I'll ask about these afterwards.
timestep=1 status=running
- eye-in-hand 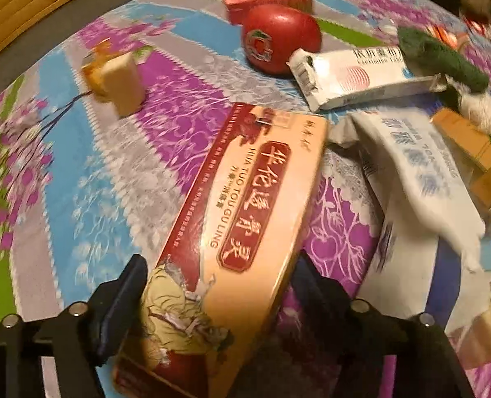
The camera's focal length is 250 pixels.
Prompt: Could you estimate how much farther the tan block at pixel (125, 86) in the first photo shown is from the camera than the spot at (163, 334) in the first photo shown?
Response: It's 10.2 centimetres farther away.

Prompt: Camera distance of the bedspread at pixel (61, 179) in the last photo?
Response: 18.6 centimetres from the camera.

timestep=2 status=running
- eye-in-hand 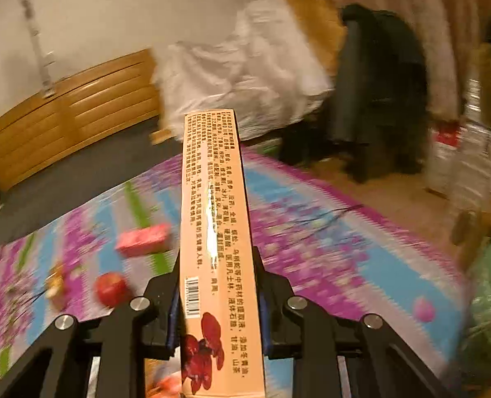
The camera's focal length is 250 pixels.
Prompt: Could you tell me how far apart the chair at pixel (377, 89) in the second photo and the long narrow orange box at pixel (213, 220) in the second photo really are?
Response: Best guess: 126.2 centimetres.

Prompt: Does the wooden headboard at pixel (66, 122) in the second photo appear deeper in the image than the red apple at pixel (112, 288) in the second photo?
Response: Yes

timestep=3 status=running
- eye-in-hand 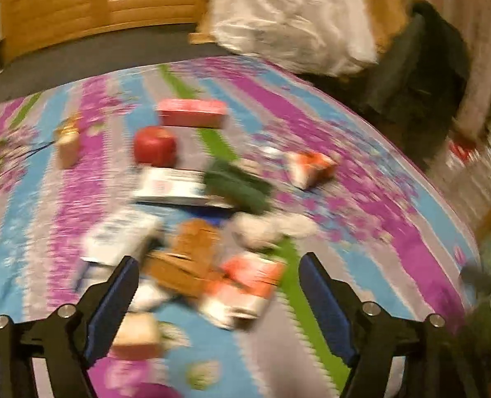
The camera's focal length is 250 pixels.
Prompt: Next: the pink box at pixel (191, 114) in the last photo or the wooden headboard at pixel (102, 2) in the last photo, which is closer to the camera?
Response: The nearer one is the pink box.

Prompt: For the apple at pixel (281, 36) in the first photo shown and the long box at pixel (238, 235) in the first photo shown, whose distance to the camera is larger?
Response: That would be the apple.

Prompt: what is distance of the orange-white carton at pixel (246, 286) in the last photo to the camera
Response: Approximately 24.1 centimetres.

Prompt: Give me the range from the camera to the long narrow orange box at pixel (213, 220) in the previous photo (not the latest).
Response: 10.0 centimetres or so.

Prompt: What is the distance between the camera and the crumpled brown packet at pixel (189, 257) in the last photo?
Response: I'd say 22.5 centimetres.

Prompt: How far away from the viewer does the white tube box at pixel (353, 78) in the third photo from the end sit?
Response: Maybe 17.1 centimetres.

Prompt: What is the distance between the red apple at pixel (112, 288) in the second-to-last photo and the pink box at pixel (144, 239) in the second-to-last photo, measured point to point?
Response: roughly 16.3 centimetres

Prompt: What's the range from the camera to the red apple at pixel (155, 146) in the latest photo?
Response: Close to 34.5 centimetres.

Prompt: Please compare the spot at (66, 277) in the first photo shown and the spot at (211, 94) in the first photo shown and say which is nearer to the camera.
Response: It's the spot at (66, 277) in the first photo shown.

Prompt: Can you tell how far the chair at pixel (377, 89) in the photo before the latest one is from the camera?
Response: 102.5 centimetres, roughly.

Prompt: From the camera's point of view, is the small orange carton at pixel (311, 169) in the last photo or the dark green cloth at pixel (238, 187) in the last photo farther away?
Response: The more distant is the small orange carton.

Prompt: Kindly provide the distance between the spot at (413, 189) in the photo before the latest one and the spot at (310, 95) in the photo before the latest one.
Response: approx 84.9 centimetres

